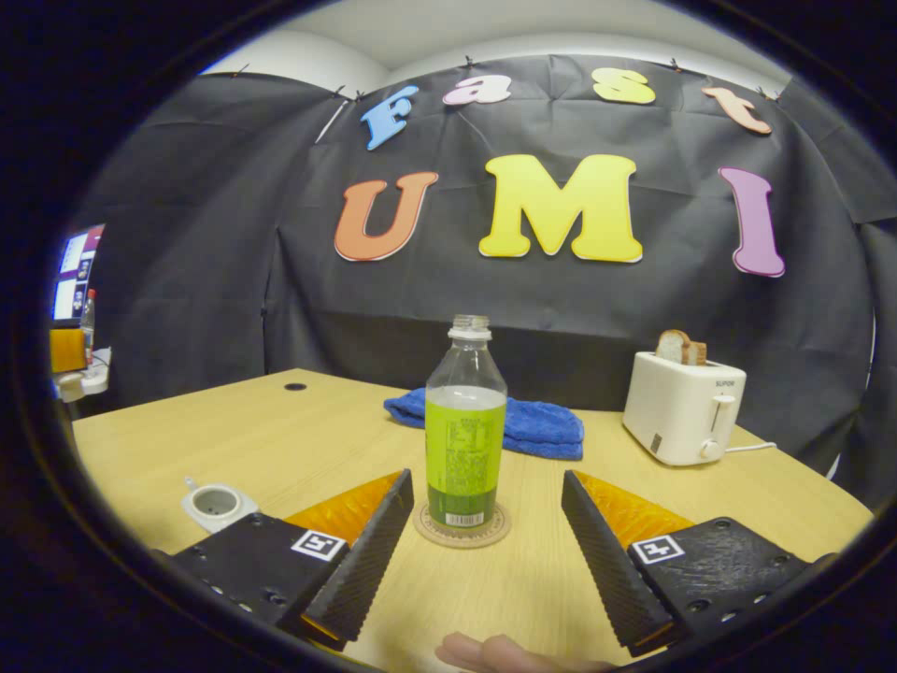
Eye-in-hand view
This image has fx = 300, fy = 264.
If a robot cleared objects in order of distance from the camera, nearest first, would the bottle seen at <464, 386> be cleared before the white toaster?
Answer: yes
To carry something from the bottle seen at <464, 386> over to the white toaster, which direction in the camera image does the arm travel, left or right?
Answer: right
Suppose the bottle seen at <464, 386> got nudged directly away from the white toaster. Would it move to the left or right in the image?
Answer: left
